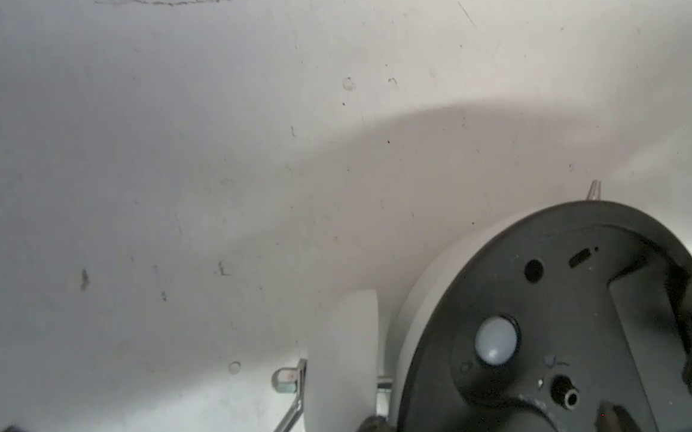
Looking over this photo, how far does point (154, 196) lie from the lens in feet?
0.475

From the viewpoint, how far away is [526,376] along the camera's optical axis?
10.7 cm

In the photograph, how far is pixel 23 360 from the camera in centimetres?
14.3

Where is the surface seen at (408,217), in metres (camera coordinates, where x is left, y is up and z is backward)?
(-0.025, -0.001, -0.154)

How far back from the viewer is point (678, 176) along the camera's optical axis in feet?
0.551

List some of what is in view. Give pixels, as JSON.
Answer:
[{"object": "white bell", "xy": [346, 374]}]

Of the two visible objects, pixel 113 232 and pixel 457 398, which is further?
pixel 113 232

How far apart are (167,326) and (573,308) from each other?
12.6cm

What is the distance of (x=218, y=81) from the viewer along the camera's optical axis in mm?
145

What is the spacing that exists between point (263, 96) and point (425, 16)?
0.067 meters

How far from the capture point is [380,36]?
150mm

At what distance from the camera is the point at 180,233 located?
146mm

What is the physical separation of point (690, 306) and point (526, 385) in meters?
0.062

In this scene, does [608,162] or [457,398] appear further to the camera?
[608,162]

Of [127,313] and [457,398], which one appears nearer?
[457,398]

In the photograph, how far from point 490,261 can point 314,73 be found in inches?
3.48

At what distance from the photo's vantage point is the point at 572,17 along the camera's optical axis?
6.25 inches

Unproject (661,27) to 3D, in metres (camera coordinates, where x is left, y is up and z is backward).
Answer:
(-0.156, 0.089, -0.164)
